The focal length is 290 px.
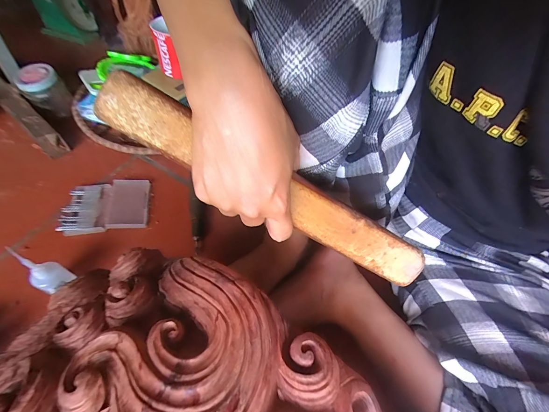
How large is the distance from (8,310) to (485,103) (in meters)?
0.579

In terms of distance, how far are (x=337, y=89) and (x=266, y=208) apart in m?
0.092

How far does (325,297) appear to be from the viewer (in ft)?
1.288

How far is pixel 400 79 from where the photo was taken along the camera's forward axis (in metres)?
0.185

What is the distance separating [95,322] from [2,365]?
75 mm

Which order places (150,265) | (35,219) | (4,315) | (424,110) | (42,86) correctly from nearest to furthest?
(424,110)
(150,265)
(4,315)
(35,219)
(42,86)

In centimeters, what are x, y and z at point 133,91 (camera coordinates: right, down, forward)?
(-9.6, -7.8, 19.3)

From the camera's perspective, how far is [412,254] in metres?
0.272

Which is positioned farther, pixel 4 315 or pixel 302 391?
pixel 4 315

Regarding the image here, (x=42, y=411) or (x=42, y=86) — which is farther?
(x=42, y=86)

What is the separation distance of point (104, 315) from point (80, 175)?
15.93 inches

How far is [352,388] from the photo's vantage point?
0.207m

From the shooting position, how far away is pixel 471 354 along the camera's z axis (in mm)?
312

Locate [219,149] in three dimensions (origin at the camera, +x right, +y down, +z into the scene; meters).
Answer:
(-0.035, -0.036, 0.180)

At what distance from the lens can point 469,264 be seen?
13.71 inches

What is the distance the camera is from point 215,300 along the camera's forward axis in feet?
0.702

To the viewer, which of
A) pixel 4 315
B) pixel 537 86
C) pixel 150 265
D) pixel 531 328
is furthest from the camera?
pixel 4 315

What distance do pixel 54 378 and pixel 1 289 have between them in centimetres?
33.7

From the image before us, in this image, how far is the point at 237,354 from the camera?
0.190m

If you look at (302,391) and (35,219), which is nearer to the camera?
(302,391)

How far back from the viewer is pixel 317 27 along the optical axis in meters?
0.161

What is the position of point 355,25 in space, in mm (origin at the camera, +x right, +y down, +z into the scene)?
(46, -102, 161)

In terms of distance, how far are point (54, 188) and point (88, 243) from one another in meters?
0.135
